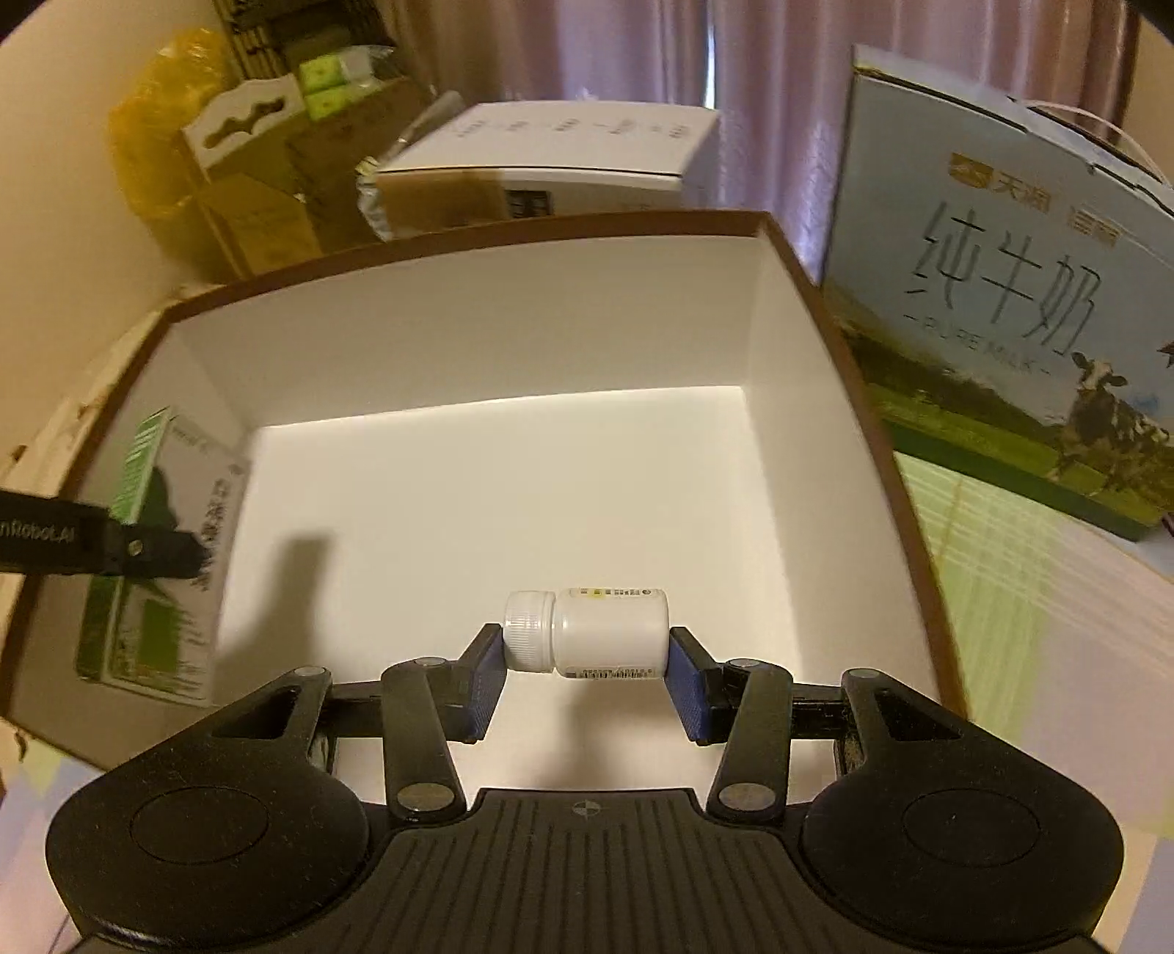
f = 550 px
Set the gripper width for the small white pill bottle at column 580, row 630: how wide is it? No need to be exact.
1 inch
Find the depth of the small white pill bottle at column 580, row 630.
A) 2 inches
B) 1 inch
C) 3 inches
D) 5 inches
D) 5 inches
